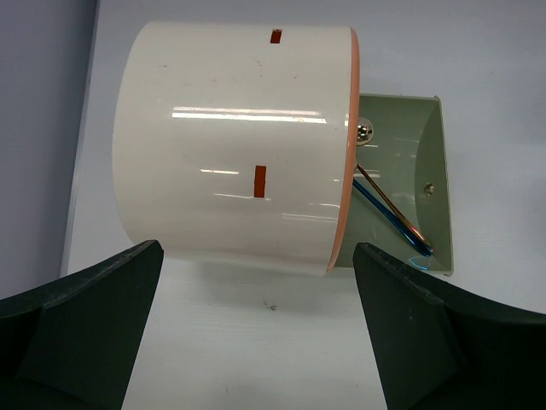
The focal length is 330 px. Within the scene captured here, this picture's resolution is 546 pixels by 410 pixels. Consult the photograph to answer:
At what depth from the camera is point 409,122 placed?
43.9 centimetres

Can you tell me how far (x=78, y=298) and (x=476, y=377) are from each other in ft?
0.305

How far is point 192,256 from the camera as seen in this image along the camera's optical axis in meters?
0.266

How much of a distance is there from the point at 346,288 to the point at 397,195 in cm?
14.7

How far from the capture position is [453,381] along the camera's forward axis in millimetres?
72

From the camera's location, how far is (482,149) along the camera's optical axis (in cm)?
47.5

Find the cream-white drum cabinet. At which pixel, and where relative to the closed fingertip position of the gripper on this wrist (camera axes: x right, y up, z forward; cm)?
(230,145), offset (-2.0, 6.0, 7.3)

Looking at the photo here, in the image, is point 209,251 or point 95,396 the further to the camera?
point 209,251

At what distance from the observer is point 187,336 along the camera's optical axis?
0.434 meters

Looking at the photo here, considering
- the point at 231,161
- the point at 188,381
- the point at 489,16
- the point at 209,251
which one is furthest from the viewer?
the point at 489,16

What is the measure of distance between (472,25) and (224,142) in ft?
1.695

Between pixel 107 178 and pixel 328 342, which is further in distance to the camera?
pixel 107 178

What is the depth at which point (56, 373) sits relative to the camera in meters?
0.076

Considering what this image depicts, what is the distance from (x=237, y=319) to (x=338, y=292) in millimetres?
137

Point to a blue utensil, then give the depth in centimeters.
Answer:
(394, 224), 43.5 centimeters

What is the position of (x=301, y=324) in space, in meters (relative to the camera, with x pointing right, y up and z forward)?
(0.042, -0.148, 0.434)

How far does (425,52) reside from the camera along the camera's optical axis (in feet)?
1.670

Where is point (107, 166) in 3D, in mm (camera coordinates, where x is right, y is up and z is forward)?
(-239, 64, 487)

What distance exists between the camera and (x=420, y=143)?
45.3 cm
